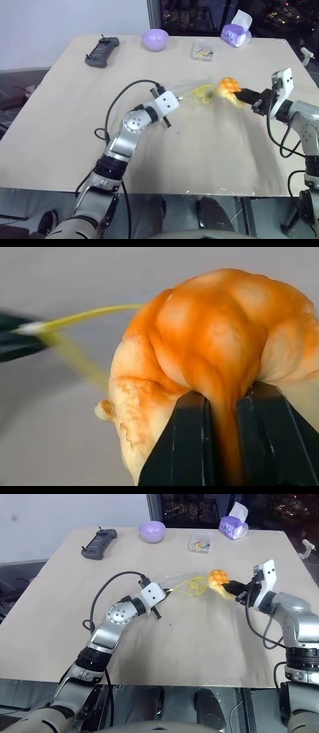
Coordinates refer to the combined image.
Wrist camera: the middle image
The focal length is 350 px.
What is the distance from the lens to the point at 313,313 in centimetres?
11.4

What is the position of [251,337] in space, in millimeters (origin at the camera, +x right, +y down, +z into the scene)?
(24, -8, 91)

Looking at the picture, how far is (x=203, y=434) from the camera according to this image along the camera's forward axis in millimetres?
69

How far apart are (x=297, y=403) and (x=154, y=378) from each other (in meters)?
0.042

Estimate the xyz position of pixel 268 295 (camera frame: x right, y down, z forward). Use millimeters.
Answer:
(34, -22, 104)

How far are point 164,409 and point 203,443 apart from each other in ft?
0.100

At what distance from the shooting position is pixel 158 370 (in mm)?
103

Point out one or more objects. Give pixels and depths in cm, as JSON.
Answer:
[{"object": "domed golden-orange snack", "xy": [223, 346], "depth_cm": 8.7}]

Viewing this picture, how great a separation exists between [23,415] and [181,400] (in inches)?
8.77

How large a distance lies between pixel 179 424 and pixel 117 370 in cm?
4.5

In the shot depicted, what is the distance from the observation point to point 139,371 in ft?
0.348

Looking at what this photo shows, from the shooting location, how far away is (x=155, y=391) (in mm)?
102

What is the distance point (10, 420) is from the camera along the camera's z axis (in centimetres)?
27.8

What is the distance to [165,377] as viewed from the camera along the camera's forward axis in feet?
0.333

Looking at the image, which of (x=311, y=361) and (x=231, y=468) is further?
(x=311, y=361)

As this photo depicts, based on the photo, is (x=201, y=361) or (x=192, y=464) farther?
(x=201, y=361)

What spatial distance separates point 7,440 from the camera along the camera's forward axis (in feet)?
0.872

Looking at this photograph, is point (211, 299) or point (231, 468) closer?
point (231, 468)
